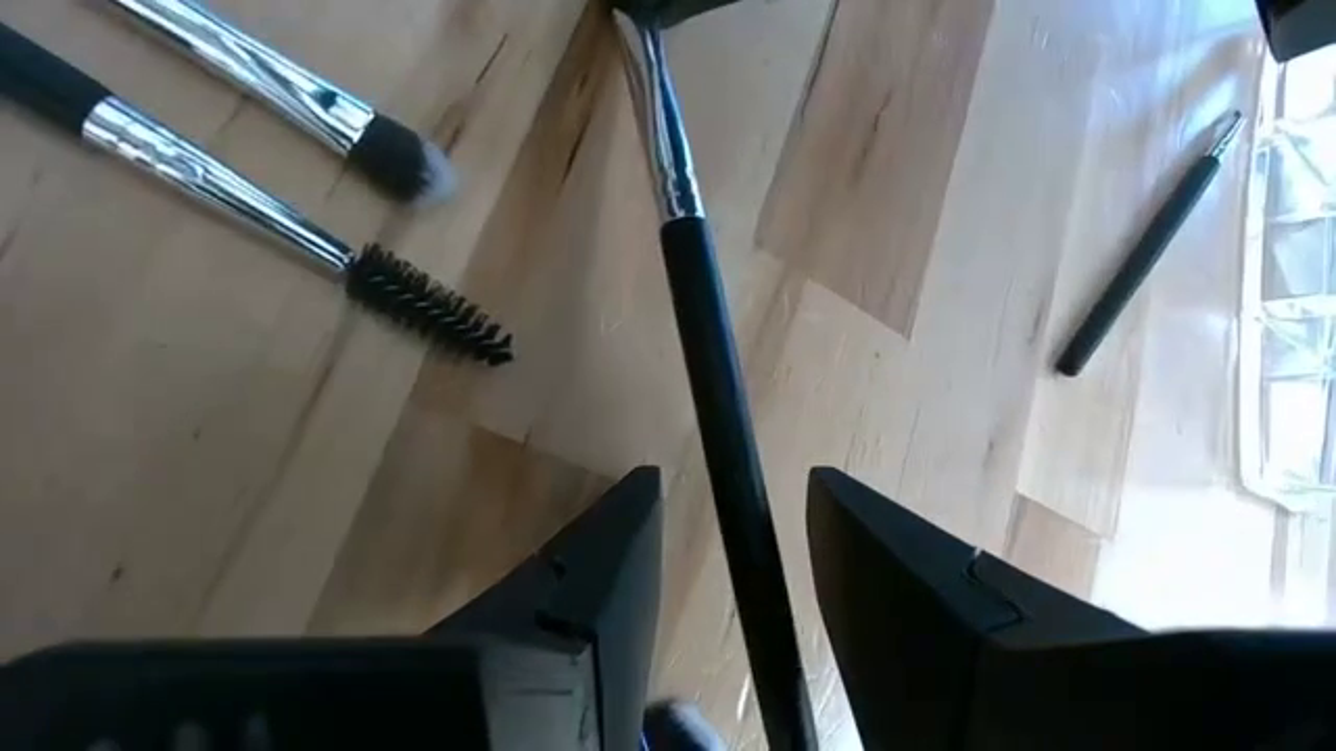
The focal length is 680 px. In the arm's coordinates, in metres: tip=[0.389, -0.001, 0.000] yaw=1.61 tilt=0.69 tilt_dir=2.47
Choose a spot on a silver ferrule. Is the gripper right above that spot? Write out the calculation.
Silver ferrule: at (122, 132)
Going straight down, the gripper lands at: (712, 491)
Error right in the image ≈ -0.084 m
Error up in the image ≈ 0.042 m
Image right, in the arm's axes = (cos(yaw), sin(yaw)) = (cos(1.61), sin(1.61)) = (-0.039, 0.999)
Image up, in the arm's axes = (-sin(yaw), cos(yaw)) = (-0.999, -0.039)
Move = error right × image right + error up × image up = -0.084 × (-0.039, 0.999) + 0.042 × (-0.999, -0.039) = (-0.039, -0.086) m
New position = tip + move = (0.389, -0.001) + (-0.039, -0.086) = (0.350, -0.087) m
Distance to move = √((-0.039)² + (-0.086)²) = 0.094 m
Lined up (within 0.02 m)? 0.094 ≥ 0.02, so no
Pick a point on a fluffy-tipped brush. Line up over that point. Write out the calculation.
Fluffy-tipped brush: at (391, 155)
Going straight down, the gripper lands at: (712, 491)
Error right in the image ≈ -0.055 m
Error up in the image ≈ 0.045 m
Image right, in the arm's axes = (cos(yaw), sin(yaw)) = (cos(1.61), sin(1.61)) = (-0.039, 0.999)
Image up, in the arm's axes = (-sin(yaw), cos(yaw)) = (-0.999, -0.039)
Move = error right × image right + error up × image up = -0.055 × (-0.039, 0.999) + 0.045 × (-0.999, -0.039) = (-0.043, -0.057) m
New position = tip + move = (0.389, -0.001) + (-0.043, -0.057) = (0.346, -0.058) m
Distance to move = √((-0.043)² + (-0.057)²) = 0.071 m
Lined up before moving (within 0.02 m)? 0.071 ≥ 0.02, so no
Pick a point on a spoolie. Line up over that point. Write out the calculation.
Spoolie: at (44, 82)
Going straight down, the gripper lands at: (712, 491)
Error right in the image ≈ -0.091 m
Error up in the image ≈ 0.046 m
Image right, in the arm's axes = (cos(yaw), sin(yaw)) = (cos(1.61), sin(1.61)) = (-0.039, 0.999)
Image up, in the arm's axes = (-sin(yaw), cos(yaw)) = (-0.999, -0.039)
Move = error right × image right + error up × image up = -0.091 × (-0.039, 0.999) + 0.046 × (-0.999, -0.039) = (-0.042, -0.093) m
New position = tip + move = (0.389, -0.001) + (-0.042, -0.093) = (0.347, -0.094) m
Distance to move = √((-0.042)² + (-0.093)²) = 0.102 m
Lined up before moving (within 0.02 m)? 0.102 ≥ 0.02, so no
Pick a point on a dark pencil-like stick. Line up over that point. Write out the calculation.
Dark pencil-like stick: at (1176, 209)
Going straight down, the gripper lands at: (712, 491)
Error right in the image ≈ 0.158 m
Error up in the image ≈ 0.081 m
Image right, in the arm's axes = (cos(yaw), sin(yaw)) = (cos(1.61), sin(1.61)) = (-0.039, 0.999)
Image up, in the arm's axes = (-sin(yaw), cos(yaw)) = (-0.999, -0.039)
Move = error right × image right + error up × image up = 0.158 × (-0.039, 0.999) + 0.081 × (-0.999, -0.039) = (-0.087, 0.155) m
New position = tip + move = (0.389, -0.001) + (-0.087, 0.155) = (0.302, 0.154) m
Distance to move = √((-0.087)² + 0.155²) = 0.178 m
Lined up before moving (within 0.02 m)? 0.178 ≥ 0.02, so no
